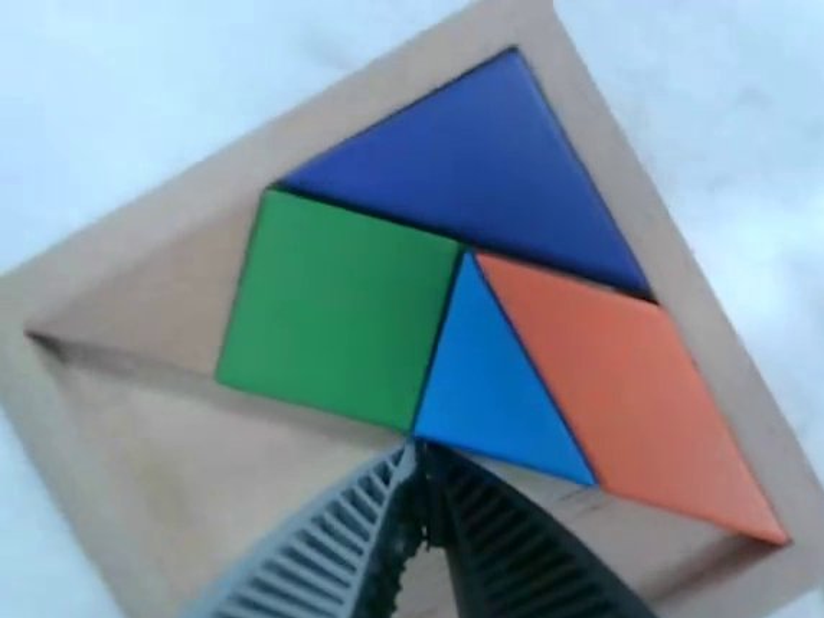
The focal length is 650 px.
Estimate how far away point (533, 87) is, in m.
0.121
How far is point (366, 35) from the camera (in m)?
0.127
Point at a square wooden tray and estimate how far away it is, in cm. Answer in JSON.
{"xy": [130, 476], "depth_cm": 12.4}
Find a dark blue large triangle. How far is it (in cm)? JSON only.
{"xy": [476, 175], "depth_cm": 12.1}
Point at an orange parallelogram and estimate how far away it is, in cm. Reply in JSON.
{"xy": [627, 388], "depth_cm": 12.1}
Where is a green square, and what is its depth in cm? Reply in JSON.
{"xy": [337, 309], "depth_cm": 12.0}
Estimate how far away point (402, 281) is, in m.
0.120
